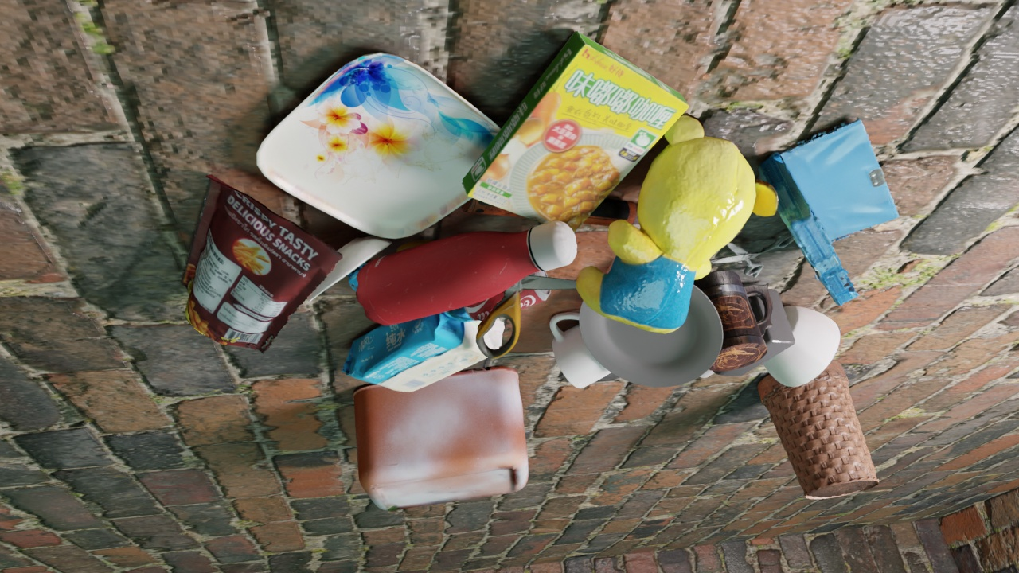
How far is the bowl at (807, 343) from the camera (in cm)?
104.5
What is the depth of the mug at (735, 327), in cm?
95.1
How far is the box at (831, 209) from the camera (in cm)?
79.3
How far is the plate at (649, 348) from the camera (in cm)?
91.5
